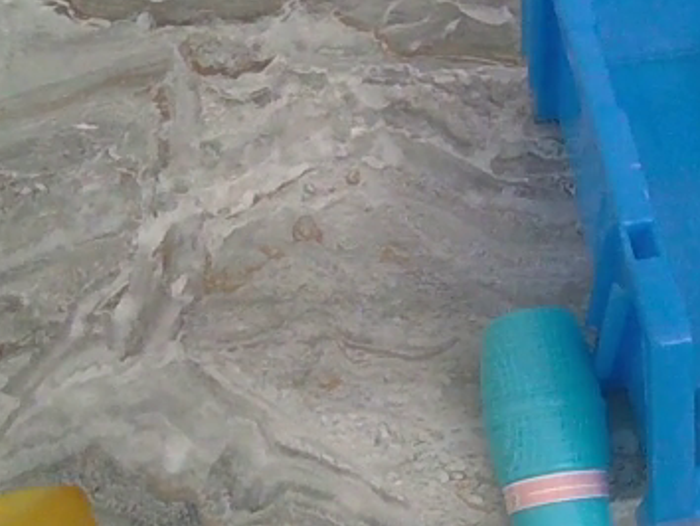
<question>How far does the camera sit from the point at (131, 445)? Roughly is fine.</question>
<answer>Approximately 0.33 metres</answer>
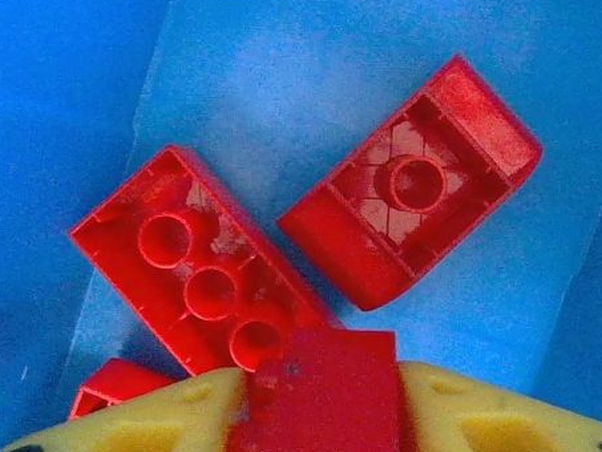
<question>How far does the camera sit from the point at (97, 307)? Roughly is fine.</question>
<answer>Approximately 0.14 metres</answer>
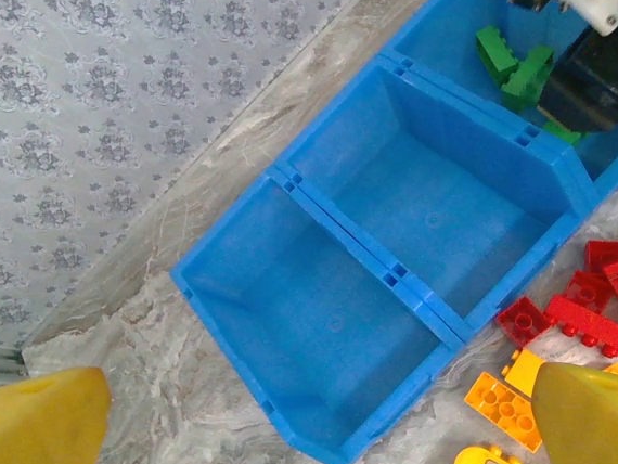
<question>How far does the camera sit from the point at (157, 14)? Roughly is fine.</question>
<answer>Approximately 0.49 metres</answer>
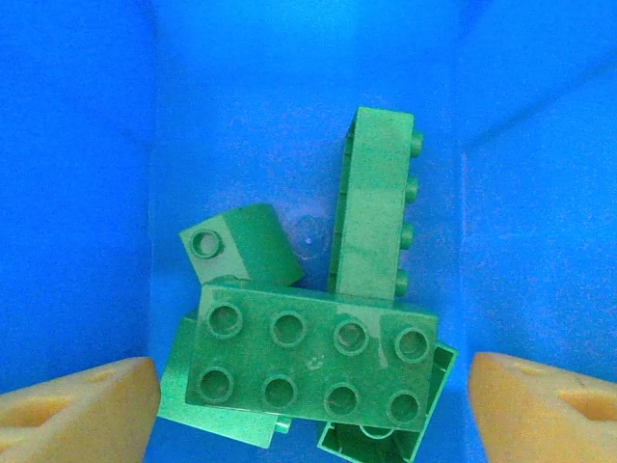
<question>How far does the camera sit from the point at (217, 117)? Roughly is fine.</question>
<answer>Approximately 0.15 metres</answer>
